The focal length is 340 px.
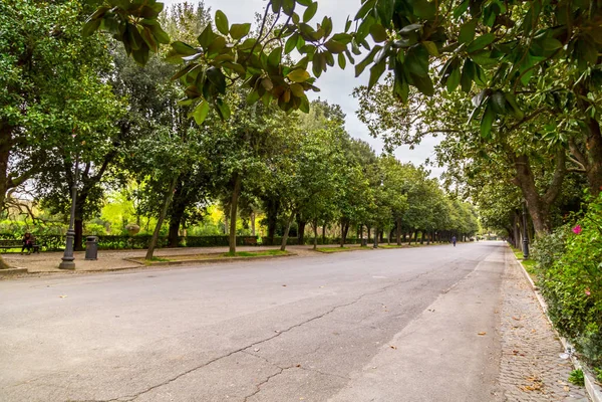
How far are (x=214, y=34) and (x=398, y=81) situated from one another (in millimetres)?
922

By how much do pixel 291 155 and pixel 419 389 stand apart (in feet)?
72.3

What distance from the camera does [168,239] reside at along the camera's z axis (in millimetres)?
29344

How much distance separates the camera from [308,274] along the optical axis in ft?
44.5

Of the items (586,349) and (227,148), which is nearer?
(586,349)

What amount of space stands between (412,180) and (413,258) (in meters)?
36.1

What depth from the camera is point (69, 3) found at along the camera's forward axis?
1231 cm

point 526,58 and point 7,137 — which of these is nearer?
point 526,58

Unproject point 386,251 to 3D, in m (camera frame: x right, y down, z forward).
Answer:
(8.67, 5.12, 34.81)

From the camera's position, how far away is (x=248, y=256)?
22.0m

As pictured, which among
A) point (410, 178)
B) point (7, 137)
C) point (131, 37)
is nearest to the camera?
point (131, 37)

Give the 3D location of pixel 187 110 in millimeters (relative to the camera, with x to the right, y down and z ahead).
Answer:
(-6266, -4996, 18953)

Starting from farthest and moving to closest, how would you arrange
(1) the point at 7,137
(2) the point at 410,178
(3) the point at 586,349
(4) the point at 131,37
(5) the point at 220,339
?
1. (2) the point at 410,178
2. (1) the point at 7,137
3. (5) the point at 220,339
4. (3) the point at 586,349
5. (4) the point at 131,37

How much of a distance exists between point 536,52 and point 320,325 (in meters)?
5.48

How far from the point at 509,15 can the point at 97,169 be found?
84.5 feet

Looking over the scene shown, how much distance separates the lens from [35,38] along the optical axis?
11.9 m

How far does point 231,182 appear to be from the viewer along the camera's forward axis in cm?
2391

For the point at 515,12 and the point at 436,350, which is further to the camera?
the point at 515,12

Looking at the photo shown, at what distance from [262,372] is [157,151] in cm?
1450

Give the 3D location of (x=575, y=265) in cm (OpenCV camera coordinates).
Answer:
(336, 79, 421)

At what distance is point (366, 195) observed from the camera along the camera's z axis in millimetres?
35969

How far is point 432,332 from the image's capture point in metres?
6.19

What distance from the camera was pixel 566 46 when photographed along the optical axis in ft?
6.41
